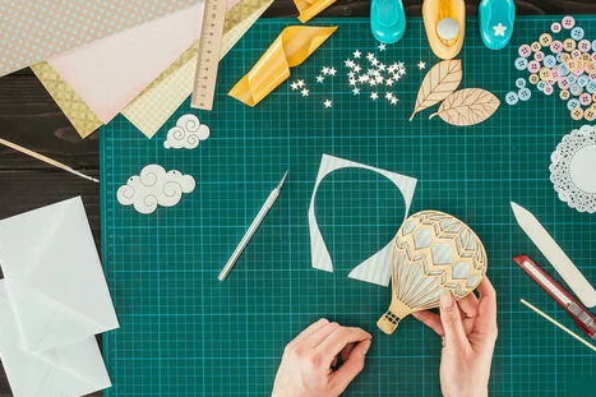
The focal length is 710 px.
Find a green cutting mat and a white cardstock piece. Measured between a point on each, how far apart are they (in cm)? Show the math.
Green cutting mat: pixel (354, 218), depth ≈ 81.3 cm
White cardstock piece: pixel (379, 258), depth ≈ 81.1 cm
Difference in the image plane ≈ 5.4 cm
Depth difference = 81.3 - 81.1 = 0.2 cm
Distance = √(difference in the image plane² + depth difference²) = √(5.4² + 0.2²) = 5.4 cm
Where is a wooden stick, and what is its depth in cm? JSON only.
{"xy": [574, 336], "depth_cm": 81.0}
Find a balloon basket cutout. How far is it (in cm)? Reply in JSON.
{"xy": [432, 264], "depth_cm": 75.3}
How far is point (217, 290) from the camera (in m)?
0.814
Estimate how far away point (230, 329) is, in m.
0.815
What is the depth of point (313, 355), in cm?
77.3
